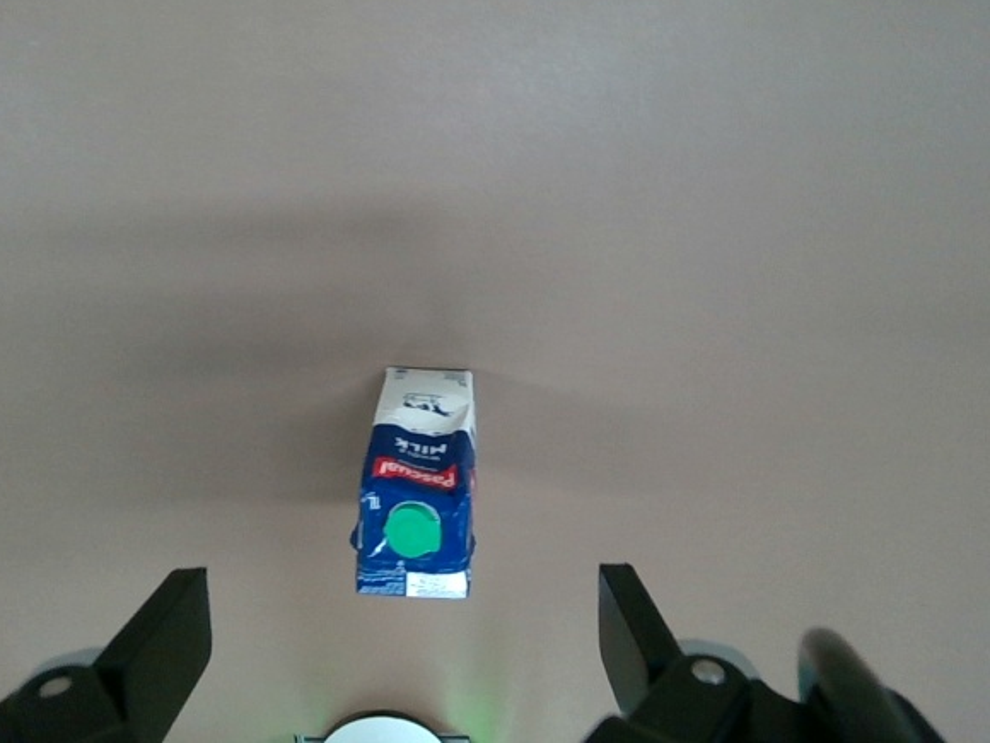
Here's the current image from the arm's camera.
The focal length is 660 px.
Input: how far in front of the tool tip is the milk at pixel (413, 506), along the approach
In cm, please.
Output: 23.3
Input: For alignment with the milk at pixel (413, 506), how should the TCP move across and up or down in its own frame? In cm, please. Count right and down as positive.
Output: -0.8, 7.2
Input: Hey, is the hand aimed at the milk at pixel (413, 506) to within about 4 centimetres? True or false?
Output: False.
